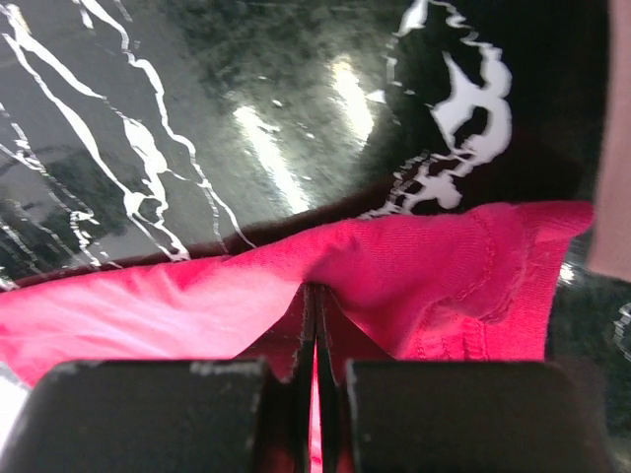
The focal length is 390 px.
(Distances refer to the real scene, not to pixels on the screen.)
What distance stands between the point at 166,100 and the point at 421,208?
0.083 m

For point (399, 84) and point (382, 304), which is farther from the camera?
point (382, 304)

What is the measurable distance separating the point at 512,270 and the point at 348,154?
5.4 centimetres

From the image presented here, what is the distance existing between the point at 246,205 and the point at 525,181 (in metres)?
0.087

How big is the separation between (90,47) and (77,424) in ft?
0.393

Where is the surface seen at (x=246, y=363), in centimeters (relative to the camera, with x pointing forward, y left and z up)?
(3.5, 0.7, -1.1)

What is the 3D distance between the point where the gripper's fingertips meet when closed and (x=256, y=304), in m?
0.028

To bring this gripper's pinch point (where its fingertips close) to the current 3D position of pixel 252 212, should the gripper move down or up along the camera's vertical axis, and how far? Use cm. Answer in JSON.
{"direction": "up", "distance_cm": 2.9}

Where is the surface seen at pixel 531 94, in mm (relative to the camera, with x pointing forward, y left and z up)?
(80, -44, 31)

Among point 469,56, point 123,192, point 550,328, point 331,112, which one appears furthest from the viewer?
point 123,192

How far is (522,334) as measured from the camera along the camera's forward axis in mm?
123

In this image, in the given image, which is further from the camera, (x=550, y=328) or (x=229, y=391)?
(x=550, y=328)

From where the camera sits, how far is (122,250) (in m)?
0.193

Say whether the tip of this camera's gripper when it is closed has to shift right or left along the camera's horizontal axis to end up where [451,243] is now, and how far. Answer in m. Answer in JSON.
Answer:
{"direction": "right", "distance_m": 0.038}

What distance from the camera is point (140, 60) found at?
0.110 metres

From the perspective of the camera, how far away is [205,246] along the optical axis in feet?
0.537

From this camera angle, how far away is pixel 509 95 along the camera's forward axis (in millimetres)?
82

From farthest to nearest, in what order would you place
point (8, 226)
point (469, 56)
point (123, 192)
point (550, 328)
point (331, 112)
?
point (8, 226), point (123, 192), point (550, 328), point (331, 112), point (469, 56)

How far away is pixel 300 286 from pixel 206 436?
0.109 meters

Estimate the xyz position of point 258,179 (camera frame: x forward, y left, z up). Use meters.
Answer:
(0.126, 0.020, 0.020)

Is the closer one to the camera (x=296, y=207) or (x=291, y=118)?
(x=291, y=118)

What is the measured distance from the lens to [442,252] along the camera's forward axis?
0.356ft

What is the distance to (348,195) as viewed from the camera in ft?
0.382

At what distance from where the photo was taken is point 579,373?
135mm

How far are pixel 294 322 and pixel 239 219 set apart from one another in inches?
2.15

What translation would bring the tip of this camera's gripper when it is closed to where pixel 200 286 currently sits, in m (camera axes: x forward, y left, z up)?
(0.017, 0.049, 0.000)

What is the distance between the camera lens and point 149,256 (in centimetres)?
18.7
